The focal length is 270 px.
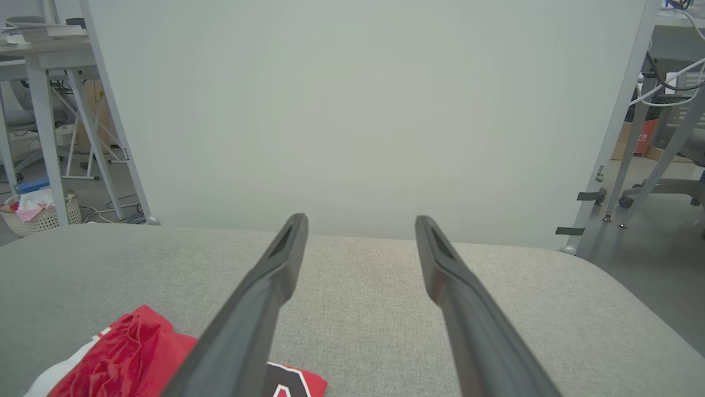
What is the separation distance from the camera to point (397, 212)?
69.4 centimetres

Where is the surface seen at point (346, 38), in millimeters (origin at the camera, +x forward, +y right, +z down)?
(550, -10, -328)

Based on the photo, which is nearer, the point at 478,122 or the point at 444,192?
the point at 478,122

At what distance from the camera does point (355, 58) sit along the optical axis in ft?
1.846

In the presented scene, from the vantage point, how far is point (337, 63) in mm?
571

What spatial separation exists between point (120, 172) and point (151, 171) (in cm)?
189.1

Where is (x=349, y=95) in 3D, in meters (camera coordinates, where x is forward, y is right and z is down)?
(0.595, -0.005, -0.226)

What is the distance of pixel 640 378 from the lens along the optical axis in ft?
0.769

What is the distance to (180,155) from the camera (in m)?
0.722

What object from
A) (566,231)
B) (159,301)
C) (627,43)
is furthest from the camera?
(566,231)

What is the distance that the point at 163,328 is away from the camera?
0.254 meters

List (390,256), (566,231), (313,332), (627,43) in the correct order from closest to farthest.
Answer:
(313,332), (390,256), (627,43), (566,231)

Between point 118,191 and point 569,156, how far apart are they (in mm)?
2319

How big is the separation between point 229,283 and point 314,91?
43.8cm

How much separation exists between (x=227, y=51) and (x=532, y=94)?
25.96 inches

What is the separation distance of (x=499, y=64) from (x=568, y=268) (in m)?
0.398

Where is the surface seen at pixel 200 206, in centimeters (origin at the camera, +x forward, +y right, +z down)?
(78.1, -44.0, 2.5)

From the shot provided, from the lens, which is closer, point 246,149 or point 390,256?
point 390,256

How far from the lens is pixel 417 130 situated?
0.606 meters

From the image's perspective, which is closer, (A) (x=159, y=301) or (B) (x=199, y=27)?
(A) (x=159, y=301)

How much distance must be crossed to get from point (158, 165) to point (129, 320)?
2.112ft

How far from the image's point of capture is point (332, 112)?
616mm

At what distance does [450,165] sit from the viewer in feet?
2.058
